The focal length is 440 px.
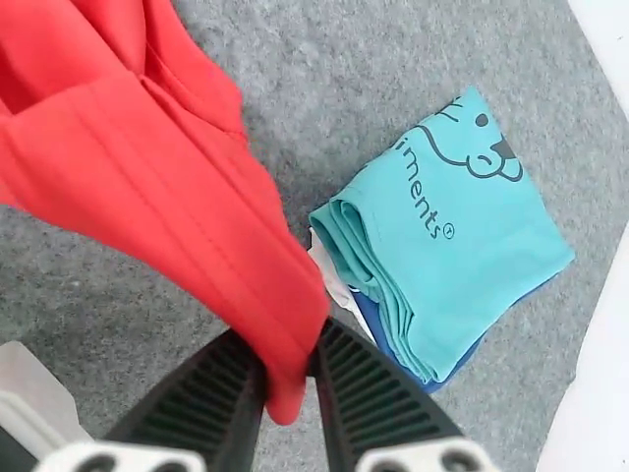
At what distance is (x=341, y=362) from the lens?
0.346 feet

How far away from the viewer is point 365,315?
11.65 inches

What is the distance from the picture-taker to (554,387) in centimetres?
48.4

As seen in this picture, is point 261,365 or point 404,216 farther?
point 404,216

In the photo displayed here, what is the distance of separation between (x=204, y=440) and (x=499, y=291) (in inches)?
10.80

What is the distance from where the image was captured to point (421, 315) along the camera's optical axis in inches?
11.02

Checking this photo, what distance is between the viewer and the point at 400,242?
0.277 meters

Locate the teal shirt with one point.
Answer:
(442, 227)

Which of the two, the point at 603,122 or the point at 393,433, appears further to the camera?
the point at 603,122

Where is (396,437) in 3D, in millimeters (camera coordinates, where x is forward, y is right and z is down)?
(83, 14, 37)

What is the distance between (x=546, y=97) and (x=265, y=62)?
309mm

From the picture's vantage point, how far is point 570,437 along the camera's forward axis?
466 millimetres

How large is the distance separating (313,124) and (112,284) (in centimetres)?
15.7

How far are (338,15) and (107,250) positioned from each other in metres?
0.211

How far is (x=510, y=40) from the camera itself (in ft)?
1.327

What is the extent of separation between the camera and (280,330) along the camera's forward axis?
0.114m

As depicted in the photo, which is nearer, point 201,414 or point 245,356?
point 201,414

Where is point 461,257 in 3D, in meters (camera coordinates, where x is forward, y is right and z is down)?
(0.314, 0.097, 0.015)
